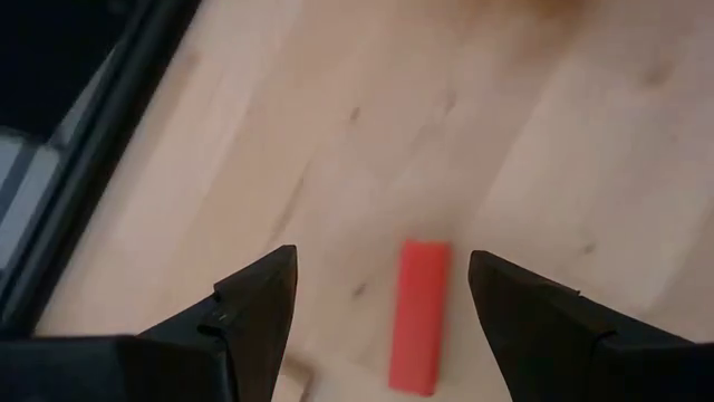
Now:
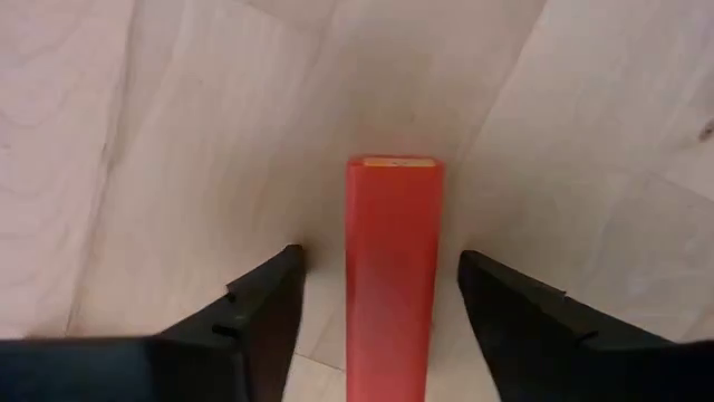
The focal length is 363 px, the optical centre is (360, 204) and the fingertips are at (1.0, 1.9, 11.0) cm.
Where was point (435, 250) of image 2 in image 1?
[442, 297]
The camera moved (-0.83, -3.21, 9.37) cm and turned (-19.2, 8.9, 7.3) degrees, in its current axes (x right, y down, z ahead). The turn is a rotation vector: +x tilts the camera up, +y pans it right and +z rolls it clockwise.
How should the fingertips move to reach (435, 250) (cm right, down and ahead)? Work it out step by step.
Match in image 1: (442, 297)
Lens distortion: small
With the camera's turn undone = (442, 297) rotated by (19.2, -8.9, -7.3) degrees = (386, 166)
Disparity in y = 166 - 250 = -84 px
Pixels from centre = 166 - 204 = -38 px
Depth = (focal length * move down - pixels from centre * move ahead) / disparity = (363 * (-3.21) - (-38) * 9.37) / (-84) = (-1165.23 - (-356.06)) / (-84) = -809.17 / (-84) = 9.6 cm
Right of the camera = (x - centre x) * depth / focal length = (435 - 360) * 9.6 / 363 = 2.0 cm
Down from the camera = (y - centre y) * depth / focal length = (250 - 204) * 9.6 / 363 = 1.2 cm
From the fingertips = (right, down, depth) - fingertips = (2.0, 1.2, 9.6) - (1.0, 1.9, 11.0) = (1.0, -0.7, -1.4) cm
Is that point where the fingertips would close? maybe
